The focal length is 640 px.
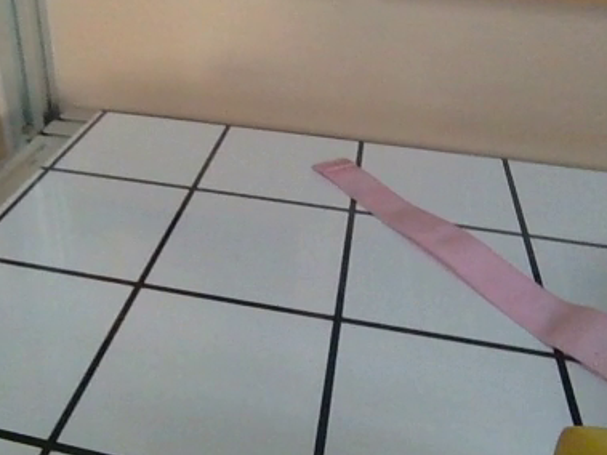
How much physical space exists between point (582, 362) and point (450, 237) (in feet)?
0.334

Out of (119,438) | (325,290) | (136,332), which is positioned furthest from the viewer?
(325,290)

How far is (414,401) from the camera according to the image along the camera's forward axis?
0.880ft

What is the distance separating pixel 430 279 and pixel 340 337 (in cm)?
6.9

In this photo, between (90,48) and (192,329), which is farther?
(90,48)

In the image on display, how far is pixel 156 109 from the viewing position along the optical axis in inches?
20.37

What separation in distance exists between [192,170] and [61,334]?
16.7cm

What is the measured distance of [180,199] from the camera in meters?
0.386

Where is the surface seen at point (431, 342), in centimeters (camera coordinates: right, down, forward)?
(5.8, 5.3, 30.0)

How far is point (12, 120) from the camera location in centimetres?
49.3

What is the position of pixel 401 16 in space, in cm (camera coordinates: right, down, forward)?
(6.8, -14.9, 46.0)

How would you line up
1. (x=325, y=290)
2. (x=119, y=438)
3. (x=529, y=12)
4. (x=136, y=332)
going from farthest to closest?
(x=529, y=12) > (x=325, y=290) > (x=136, y=332) > (x=119, y=438)

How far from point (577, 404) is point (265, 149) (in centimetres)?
25.6

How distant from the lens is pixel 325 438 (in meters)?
0.247

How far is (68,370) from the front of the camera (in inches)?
10.24

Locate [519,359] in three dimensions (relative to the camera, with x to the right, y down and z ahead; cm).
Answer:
(9.5, 5.9, 29.5)

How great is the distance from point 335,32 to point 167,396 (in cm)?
31.2

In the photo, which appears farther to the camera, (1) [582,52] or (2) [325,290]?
(1) [582,52]

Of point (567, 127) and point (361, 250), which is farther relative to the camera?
point (567, 127)

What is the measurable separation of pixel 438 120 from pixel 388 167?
0.259 feet

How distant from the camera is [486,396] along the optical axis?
0.901 feet

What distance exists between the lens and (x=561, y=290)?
1.121ft

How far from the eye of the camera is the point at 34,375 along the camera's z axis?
0.256 meters
